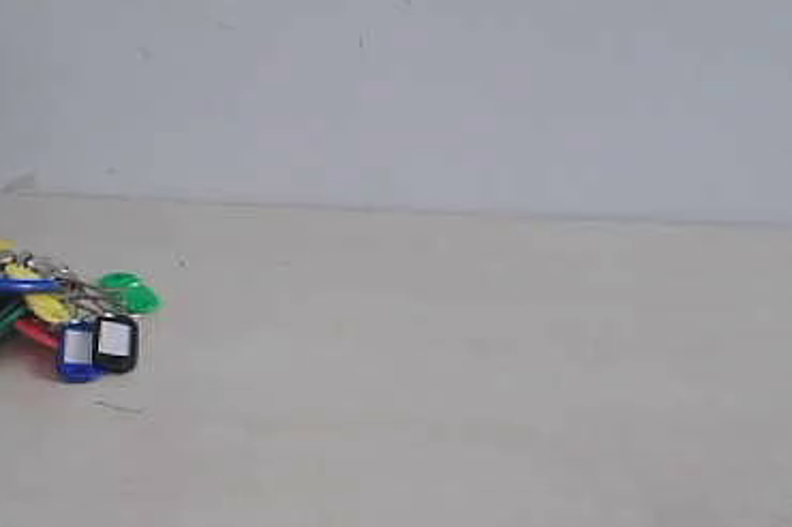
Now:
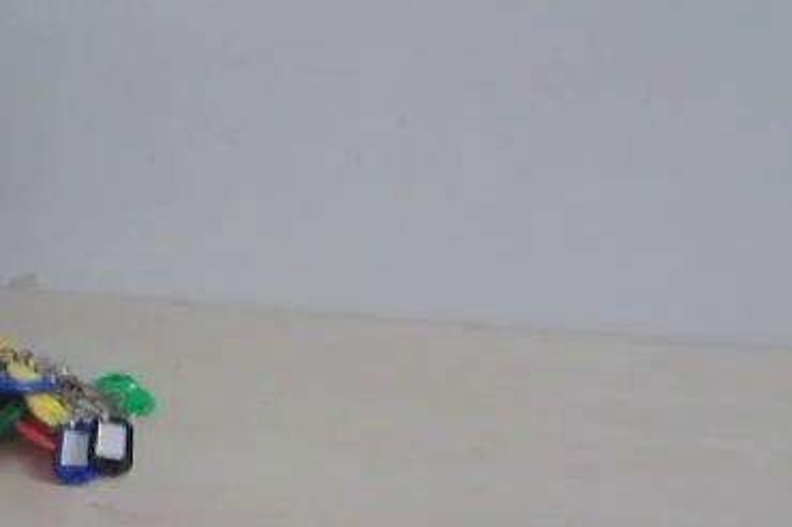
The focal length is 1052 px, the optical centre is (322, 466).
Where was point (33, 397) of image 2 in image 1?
[33, 297]
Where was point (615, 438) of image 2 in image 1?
[634, 320]
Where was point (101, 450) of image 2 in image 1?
[105, 348]
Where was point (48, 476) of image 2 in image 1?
[51, 375]
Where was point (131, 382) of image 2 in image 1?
[134, 280]
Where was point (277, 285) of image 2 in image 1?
[281, 178]
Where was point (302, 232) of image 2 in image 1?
[305, 120]
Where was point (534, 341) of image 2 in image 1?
[549, 227]
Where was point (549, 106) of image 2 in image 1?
out of view
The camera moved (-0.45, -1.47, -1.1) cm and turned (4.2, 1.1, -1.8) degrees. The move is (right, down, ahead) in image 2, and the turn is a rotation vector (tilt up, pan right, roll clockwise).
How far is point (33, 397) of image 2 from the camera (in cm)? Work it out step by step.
In image 1: (33, 297)
Lens distortion: small
Corrected for the turn = (33, 297) rotated by (-4.2, -1.1, 1.8) degrees = (18, 365)
Parallax in y = 365 - 397 = -32 px
Pixels from centre = 365 - 466 = -101 px
Depth = (focal length * move down - pixels from centre * move ahead) / parallax = (1052 * (-1.47) - (-101) * (-1.1)) / (-32) = (-1546.44 - 111.1) / (-32) = -1657.54 / (-32) = 51.8 cm
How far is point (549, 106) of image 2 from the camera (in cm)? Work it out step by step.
In image 1: out of view, so can't triangulate
Depth ≈ 60.6 cm
